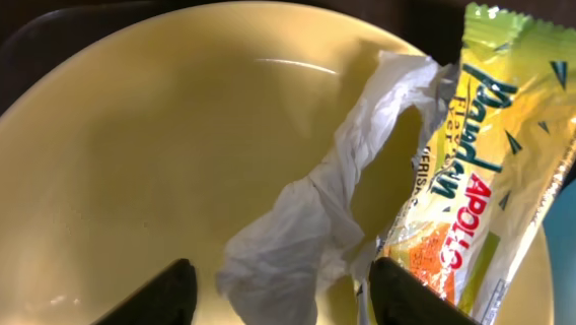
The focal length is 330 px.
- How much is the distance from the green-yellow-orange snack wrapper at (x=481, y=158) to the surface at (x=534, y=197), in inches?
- 0.7 inches
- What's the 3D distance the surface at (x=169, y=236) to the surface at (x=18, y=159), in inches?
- 1.9 inches
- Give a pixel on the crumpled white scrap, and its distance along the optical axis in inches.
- (x=302, y=234), 3.5 inches
